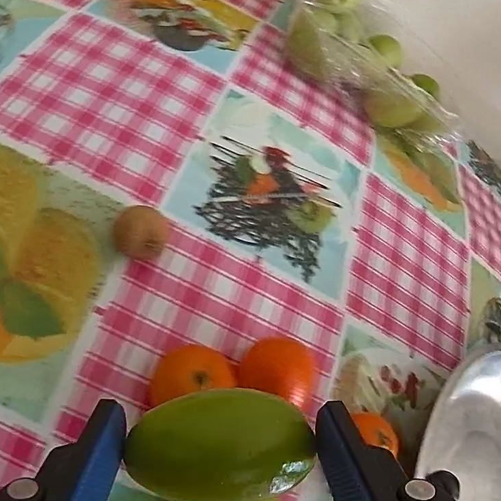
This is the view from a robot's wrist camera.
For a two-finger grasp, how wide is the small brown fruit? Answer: 2.5 cm
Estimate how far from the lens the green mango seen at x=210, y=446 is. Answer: 10.3 cm
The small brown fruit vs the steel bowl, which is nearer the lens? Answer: the small brown fruit
